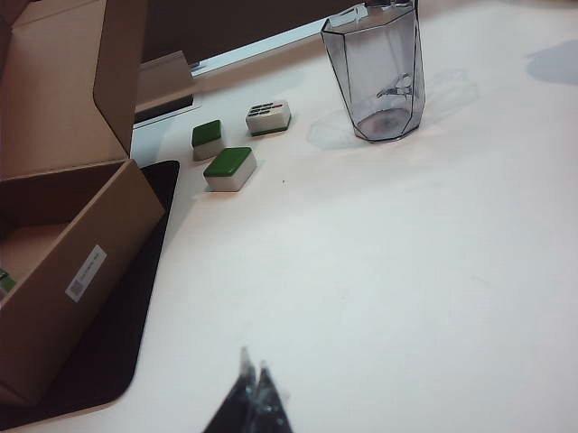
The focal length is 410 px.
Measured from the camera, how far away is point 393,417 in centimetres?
19.0

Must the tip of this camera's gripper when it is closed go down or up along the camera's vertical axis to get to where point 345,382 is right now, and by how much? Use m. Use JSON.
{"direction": "down", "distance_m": 0.048}

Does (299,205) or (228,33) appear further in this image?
(228,33)

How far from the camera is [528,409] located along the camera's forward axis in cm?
17.6

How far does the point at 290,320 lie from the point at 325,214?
0.099 metres

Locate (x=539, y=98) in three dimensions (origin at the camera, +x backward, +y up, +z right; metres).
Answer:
(-0.358, 0.101, 0.213)

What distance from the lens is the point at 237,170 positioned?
0.378 meters

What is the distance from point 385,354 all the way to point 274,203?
0.563 feet

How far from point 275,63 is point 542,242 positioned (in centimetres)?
50.2

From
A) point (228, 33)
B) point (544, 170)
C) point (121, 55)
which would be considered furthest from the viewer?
point (228, 33)

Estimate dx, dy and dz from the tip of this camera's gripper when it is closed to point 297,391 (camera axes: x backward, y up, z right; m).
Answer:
(-0.117, -0.054, 0.011)

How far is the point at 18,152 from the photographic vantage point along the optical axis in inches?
15.88

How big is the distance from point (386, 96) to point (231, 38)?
407mm

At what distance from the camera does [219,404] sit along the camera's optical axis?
0.722ft

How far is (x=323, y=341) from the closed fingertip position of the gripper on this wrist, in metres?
0.142

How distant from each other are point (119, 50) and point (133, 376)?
0.902 ft

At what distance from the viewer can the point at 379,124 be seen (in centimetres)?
36.4

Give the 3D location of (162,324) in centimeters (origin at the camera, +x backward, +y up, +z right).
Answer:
(-27.6, -7.3, -8.9)

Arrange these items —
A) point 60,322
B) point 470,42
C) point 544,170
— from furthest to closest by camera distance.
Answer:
point 470,42
point 544,170
point 60,322

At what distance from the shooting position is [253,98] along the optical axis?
1.815ft

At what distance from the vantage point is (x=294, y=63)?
2.012 ft

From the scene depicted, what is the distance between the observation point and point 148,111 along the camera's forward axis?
24.66 inches

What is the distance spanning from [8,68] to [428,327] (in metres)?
0.488

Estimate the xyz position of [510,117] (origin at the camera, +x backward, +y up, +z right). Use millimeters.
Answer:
(-348, 82, 183)

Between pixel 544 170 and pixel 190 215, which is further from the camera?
pixel 190 215

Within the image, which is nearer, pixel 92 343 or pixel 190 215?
pixel 92 343

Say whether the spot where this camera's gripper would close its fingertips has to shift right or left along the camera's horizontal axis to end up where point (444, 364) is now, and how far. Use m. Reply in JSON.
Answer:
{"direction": "right", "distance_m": 0.083}
